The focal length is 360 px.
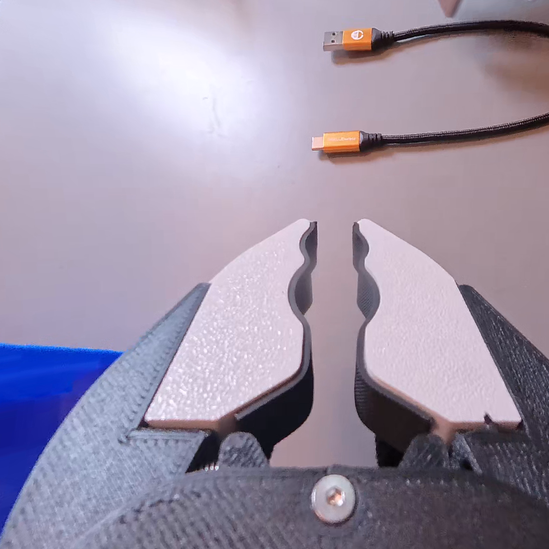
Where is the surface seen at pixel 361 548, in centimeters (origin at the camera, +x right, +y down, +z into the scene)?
(1.2, 3.4, 4.7)

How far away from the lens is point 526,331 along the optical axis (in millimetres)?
146

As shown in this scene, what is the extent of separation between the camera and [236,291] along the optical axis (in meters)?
0.096

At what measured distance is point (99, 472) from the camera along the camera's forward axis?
64mm

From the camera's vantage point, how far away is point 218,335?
0.276ft

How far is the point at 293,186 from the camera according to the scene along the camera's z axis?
20.4cm

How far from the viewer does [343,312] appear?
0.586 feet

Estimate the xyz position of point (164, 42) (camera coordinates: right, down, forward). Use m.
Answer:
(-0.075, -0.168, 0.268)

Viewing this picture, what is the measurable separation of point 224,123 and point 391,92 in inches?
4.12

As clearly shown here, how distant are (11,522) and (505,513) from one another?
68 mm

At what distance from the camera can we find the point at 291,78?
222 mm

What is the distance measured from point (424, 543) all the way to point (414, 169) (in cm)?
17.2

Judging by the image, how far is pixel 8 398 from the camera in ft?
0.745

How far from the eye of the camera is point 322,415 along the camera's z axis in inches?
6.77

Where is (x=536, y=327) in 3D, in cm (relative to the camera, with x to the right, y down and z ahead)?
(11.7, 2.3, 14.5)
